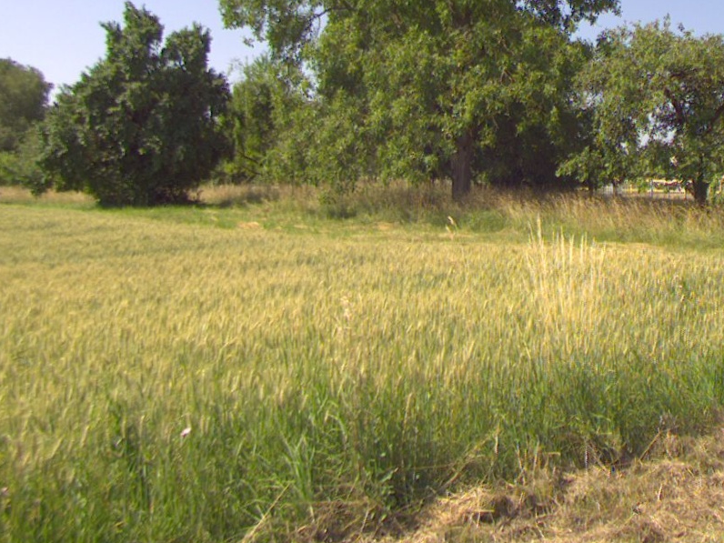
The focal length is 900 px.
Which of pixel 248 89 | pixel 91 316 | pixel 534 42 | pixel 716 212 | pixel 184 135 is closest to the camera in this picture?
pixel 91 316

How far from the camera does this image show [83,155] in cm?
3452

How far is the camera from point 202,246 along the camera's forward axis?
13695 millimetres

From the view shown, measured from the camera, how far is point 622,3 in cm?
3151

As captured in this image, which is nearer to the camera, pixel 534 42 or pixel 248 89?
pixel 534 42

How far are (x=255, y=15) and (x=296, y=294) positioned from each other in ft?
95.0

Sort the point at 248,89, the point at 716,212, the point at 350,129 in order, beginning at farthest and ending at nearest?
the point at 248,89 → the point at 350,129 → the point at 716,212

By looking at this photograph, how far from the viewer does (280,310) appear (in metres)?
6.52

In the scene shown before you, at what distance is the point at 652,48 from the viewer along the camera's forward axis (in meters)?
22.5

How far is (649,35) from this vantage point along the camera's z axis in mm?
24690

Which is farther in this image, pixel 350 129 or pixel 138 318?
pixel 350 129

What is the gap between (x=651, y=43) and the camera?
22853 mm

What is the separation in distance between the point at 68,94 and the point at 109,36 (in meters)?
3.28

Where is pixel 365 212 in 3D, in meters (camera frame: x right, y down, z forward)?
(0.13, -1.90, 30.31)

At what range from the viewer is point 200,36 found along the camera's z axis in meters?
36.2

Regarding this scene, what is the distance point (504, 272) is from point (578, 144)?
21.9 meters

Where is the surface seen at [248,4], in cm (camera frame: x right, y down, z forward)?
(-445, -1016, 3547)

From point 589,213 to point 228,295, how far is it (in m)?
17.6

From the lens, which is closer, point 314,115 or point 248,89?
point 314,115

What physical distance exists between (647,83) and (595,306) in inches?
692

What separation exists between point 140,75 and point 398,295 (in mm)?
30477

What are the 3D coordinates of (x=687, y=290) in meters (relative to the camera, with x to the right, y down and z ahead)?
(2.80, 0.17, 7.59)

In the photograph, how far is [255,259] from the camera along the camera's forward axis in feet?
35.7
